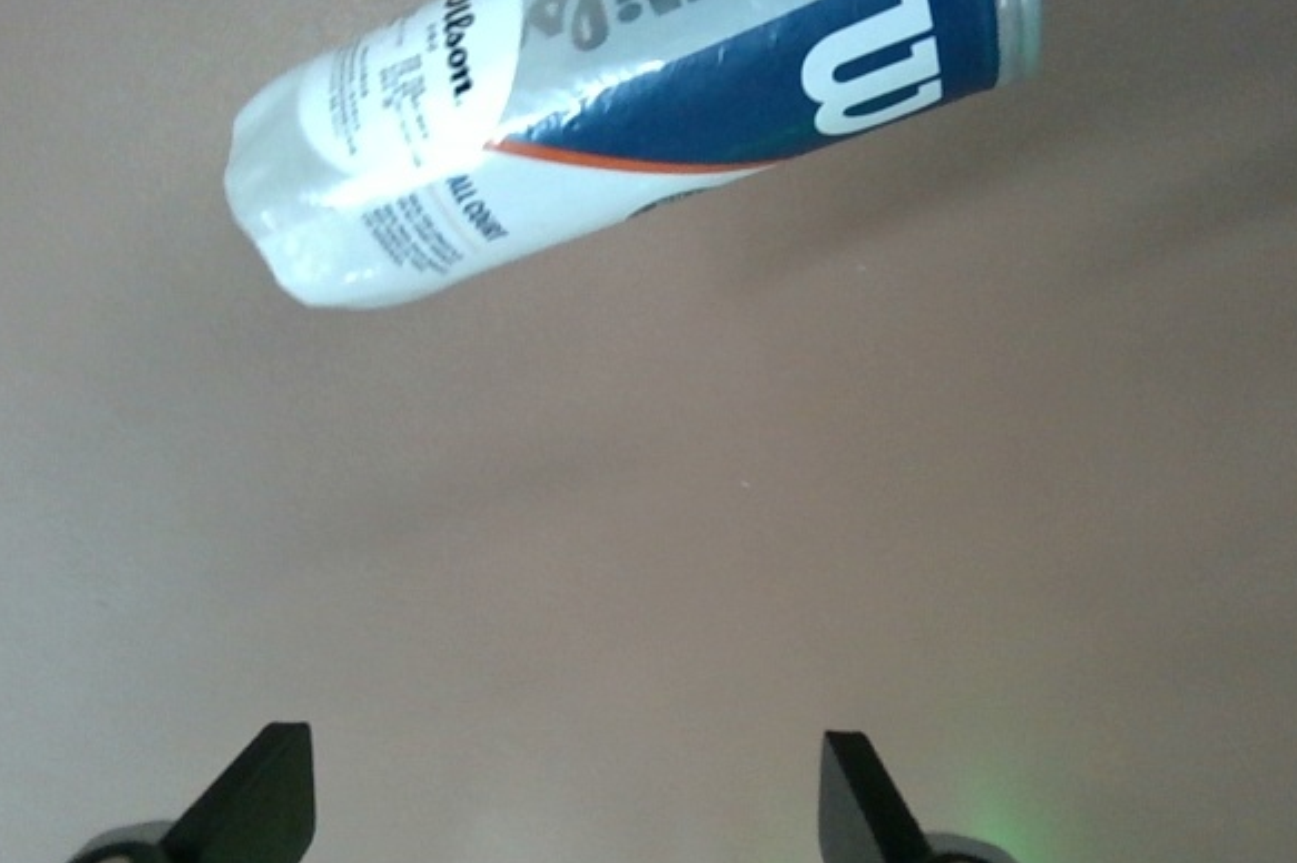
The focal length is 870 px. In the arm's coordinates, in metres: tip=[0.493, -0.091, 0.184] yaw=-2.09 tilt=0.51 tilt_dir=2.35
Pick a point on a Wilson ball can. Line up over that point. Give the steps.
Wilson ball can: at (617, 101)
Spot straight below the gripper: (670, 337)
Error right in the picture ≈ -0.006 m
Error up in the picture ≈ 0.100 m
Picture right, in the arm's axes = (cos(yaw), sin(yaw)) = (cos(-2.09), sin(-2.09)) = (-0.496, -0.868)
Picture up, in the arm's axes = (-sin(yaw), cos(yaw)) = (0.868, -0.496)
Move = error right × picture right + error up × picture up = -0.006 × (-0.496, -0.868) + 0.100 × (0.868, -0.496) = (0.090, -0.044) m
Goal = tip + move = (0.493, -0.091) + (0.090, -0.044) = (0.583, -0.135) m
Distance to move = √(0.090² + (-0.044)²) = 0.100 m
Lined up before moving (within 0.02 m)? 0.100 ≥ 0.02, so no
